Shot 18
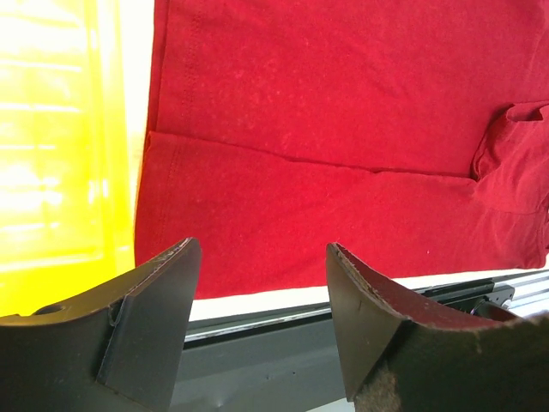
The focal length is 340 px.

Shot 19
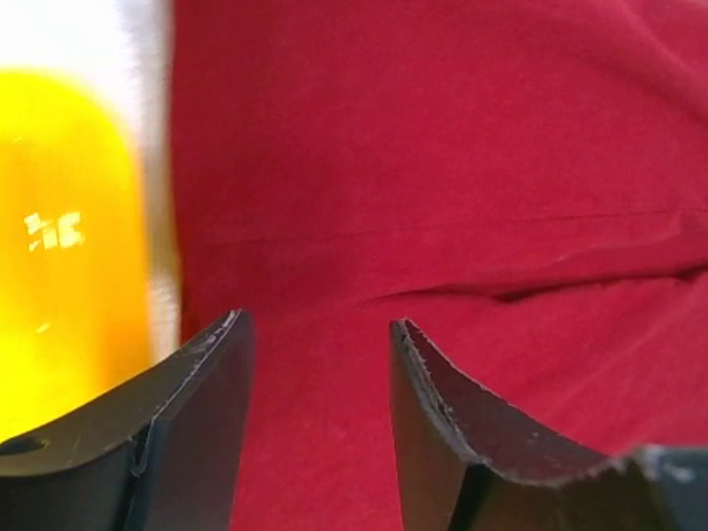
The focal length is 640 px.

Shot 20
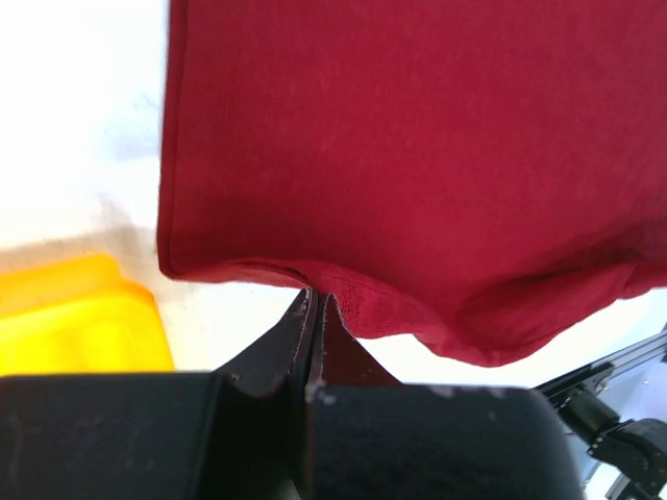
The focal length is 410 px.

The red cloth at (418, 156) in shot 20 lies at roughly 26cm from the camera.
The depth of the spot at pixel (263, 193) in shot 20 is 23cm.
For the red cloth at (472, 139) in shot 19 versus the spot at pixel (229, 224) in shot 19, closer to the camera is the spot at pixel (229, 224) in shot 19.
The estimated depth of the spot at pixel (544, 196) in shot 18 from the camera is 52cm.
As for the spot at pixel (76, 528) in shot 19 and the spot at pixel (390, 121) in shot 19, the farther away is the spot at pixel (390, 121) in shot 19.
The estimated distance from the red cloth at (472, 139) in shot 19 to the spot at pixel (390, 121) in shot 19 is 3cm.
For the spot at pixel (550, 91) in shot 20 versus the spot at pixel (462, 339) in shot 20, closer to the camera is the spot at pixel (550, 91) in shot 20.
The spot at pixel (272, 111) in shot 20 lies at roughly 21cm from the camera.
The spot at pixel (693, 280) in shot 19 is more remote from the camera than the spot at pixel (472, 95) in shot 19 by 9cm.
